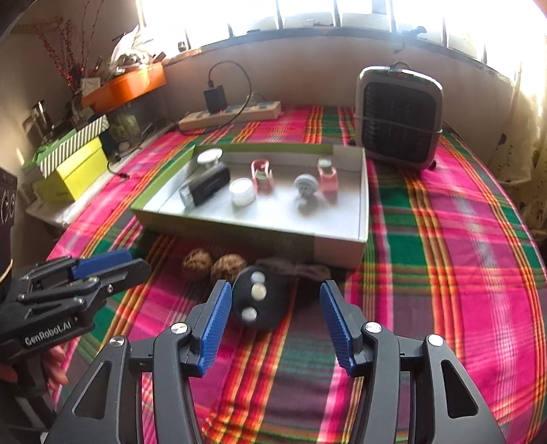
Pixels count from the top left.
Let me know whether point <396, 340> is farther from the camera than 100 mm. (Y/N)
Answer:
N
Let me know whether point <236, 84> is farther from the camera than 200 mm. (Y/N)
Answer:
Y
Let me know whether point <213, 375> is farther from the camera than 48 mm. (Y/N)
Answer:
Y
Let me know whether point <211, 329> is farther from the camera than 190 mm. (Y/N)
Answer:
N
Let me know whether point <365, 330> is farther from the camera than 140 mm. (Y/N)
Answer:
N
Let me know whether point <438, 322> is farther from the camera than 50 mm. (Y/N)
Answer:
Y
